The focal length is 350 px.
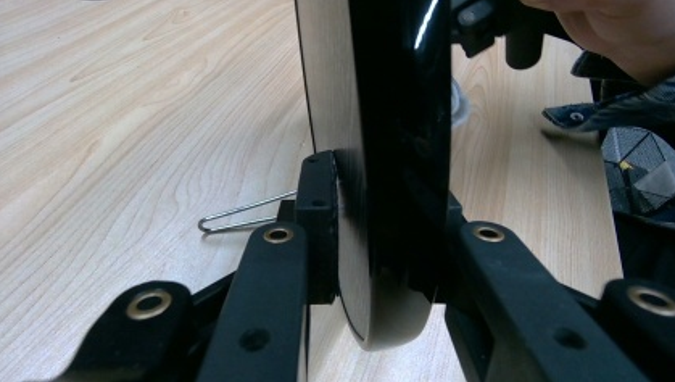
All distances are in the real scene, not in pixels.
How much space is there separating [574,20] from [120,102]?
0.300m

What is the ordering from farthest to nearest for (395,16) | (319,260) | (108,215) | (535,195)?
(535,195) → (108,215) → (319,260) → (395,16)

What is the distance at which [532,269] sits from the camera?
66 mm

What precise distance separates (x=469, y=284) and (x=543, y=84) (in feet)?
1.233

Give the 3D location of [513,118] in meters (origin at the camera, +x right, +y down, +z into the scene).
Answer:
(0.161, -0.067, 0.320)

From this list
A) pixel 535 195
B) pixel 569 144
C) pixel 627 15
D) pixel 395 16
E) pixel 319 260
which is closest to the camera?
pixel 395 16

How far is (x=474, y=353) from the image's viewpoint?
6.7 cm

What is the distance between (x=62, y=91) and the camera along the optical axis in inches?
9.96

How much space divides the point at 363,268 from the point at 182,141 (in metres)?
0.204

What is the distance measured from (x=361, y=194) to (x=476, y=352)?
3.8 centimetres

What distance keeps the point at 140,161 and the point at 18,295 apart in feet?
0.309

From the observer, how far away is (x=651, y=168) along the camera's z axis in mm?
1184

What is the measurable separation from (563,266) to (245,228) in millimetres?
202

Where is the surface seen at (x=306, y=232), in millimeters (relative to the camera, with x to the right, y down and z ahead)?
(-7, 10, 81)

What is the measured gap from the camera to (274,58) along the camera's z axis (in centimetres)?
32.0

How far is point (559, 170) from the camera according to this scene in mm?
283

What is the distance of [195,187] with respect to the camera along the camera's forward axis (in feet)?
0.717

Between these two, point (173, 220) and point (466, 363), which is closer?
point (466, 363)

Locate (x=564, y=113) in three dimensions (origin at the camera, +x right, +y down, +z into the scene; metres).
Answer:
(0.188, -0.064, 0.287)

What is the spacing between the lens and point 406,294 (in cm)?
7.8

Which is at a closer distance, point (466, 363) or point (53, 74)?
point (466, 363)

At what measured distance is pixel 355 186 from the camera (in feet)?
0.252

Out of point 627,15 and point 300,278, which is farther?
point 627,15
